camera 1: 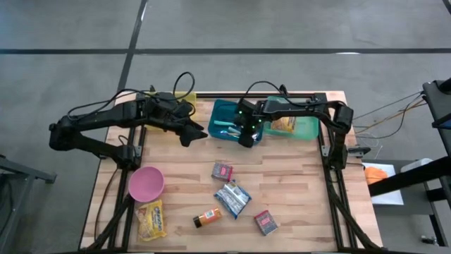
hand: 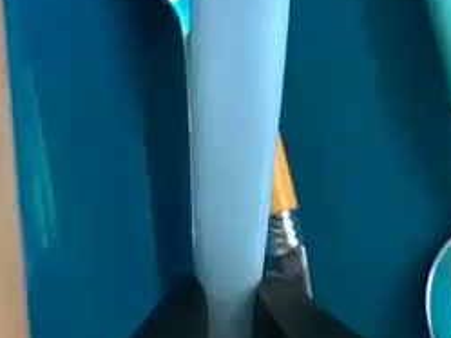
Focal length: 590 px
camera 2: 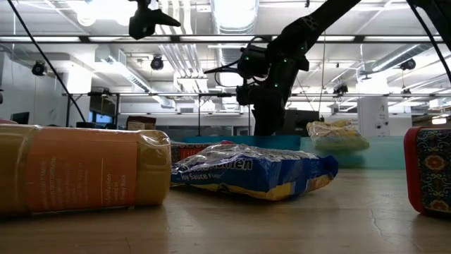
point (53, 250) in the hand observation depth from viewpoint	0.155 m.
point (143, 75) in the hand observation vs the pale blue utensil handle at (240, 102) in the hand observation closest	The pale blue utensil handle at (240, 102) in the hand observation.
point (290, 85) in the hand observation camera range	0.152 m.
